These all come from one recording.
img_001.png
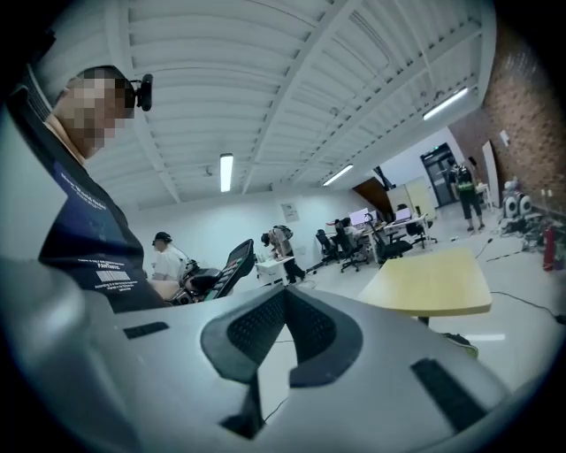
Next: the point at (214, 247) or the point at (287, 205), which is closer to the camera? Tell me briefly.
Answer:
The point at (214, 247) is the nearer one.
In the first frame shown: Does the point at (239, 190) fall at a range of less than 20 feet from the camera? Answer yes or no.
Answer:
Yes
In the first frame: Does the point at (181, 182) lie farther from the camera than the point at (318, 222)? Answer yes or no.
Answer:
No
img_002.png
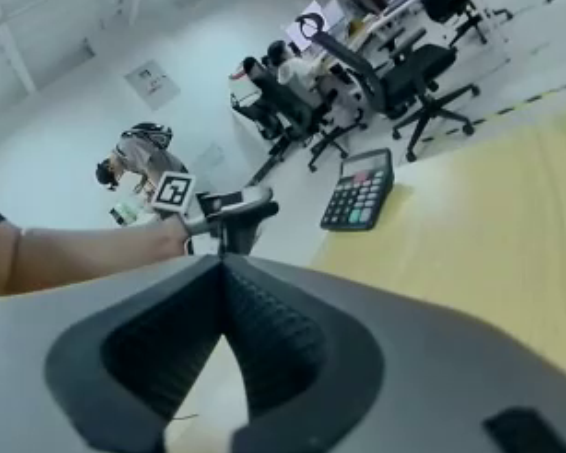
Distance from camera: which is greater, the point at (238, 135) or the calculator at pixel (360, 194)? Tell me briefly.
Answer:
That would be the point at (238, 135).
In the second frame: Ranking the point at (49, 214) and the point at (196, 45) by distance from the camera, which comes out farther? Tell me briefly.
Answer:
The point at (196, 45) is farther.
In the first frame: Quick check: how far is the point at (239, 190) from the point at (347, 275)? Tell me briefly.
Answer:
~11.3 feet
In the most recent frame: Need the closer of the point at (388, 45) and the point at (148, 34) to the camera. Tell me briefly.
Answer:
The nearer one is the point at (388, 45).
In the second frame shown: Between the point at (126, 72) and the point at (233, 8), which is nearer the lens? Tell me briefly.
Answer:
Going with the point at (126, 72).
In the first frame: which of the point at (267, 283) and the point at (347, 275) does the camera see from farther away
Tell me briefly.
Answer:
The point at (267, 283) sits farther back.
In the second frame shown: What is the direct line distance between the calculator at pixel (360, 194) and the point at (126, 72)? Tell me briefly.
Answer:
Close to 11.1 feet.
